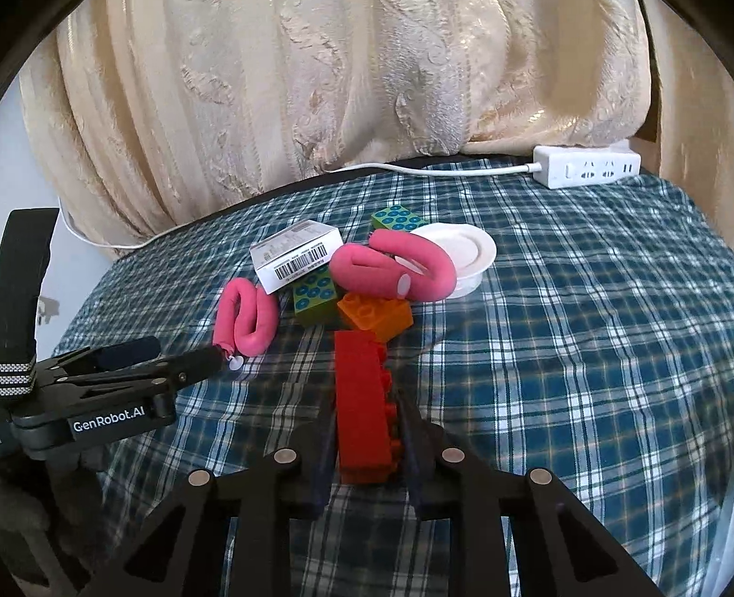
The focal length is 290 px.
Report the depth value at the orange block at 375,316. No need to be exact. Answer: 155 millimetres.
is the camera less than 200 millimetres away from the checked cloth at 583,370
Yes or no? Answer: Yes.
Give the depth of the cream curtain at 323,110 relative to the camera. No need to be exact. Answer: 337 millimetres.
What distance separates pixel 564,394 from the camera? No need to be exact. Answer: 111 millimetres.
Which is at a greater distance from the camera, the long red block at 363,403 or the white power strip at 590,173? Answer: The white power strip.
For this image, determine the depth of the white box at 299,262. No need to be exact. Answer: 191 millimetres.
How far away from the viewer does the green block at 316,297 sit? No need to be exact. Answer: 188 millimetres.
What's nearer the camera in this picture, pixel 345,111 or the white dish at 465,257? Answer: The white dish at 465,257.
